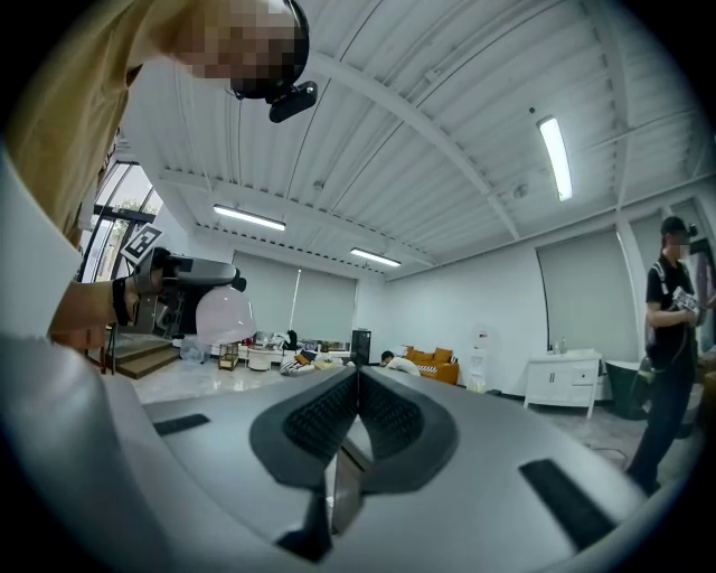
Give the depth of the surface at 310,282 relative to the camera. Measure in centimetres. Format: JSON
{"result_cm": 448.1}
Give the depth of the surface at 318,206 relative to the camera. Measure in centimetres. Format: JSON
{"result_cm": 241.3}
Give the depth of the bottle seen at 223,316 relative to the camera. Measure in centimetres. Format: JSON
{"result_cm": 16.8}
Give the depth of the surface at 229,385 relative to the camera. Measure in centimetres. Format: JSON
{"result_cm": 196.2}
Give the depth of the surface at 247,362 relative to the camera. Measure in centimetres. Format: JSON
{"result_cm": 306.8}
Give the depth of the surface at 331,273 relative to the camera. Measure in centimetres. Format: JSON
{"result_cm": 474.2}
